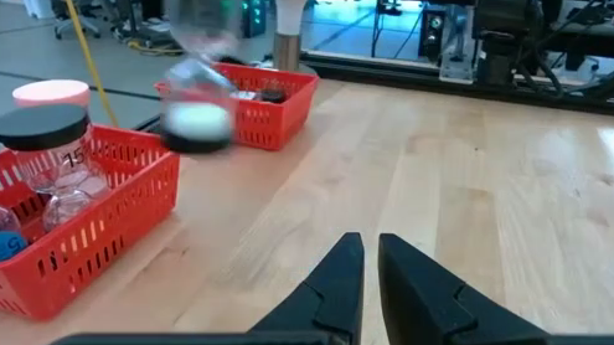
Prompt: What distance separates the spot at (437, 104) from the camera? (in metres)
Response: 0.565 metres.

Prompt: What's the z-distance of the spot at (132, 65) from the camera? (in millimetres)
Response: 3605 millimetres.

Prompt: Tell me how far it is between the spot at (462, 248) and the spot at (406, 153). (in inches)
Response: 6.2 inches.

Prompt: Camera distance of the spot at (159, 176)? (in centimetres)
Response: 29.8 centimetres.

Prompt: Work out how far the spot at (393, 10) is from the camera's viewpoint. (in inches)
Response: 42.1 inches.

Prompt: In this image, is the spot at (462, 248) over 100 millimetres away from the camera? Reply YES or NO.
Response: YES.

